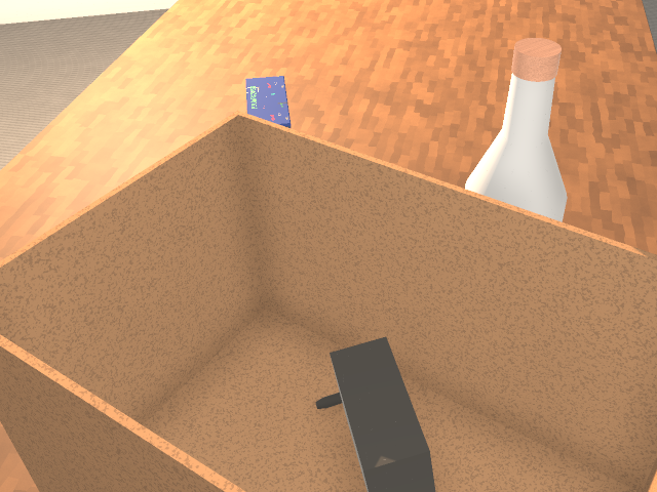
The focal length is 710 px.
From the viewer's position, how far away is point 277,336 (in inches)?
26.63

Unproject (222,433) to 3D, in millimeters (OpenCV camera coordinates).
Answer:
(-88, 156, 596)

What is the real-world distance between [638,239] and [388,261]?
0.361 metres

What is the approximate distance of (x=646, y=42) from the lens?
1.150m

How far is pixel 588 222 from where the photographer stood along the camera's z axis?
2.602 feet

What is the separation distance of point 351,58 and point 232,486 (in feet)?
3.025

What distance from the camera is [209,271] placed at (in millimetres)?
608

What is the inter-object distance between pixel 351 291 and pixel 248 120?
167 mm

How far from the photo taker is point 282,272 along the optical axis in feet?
2.140

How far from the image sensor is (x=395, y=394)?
1.661ft

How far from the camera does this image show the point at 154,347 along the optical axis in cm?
58.3

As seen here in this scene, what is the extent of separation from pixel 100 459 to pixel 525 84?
0.344 metres

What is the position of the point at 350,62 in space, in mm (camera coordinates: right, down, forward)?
(35, -293, 1129)

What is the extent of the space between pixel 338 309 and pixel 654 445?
276mm

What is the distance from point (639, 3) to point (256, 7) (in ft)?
2.309

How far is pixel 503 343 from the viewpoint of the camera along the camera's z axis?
53.2 centimetres

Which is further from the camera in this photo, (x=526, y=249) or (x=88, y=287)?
(x=88, y=287)

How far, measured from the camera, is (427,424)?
1.940 ft

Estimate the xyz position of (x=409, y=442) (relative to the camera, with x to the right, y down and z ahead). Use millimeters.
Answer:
(54, 132, 473)
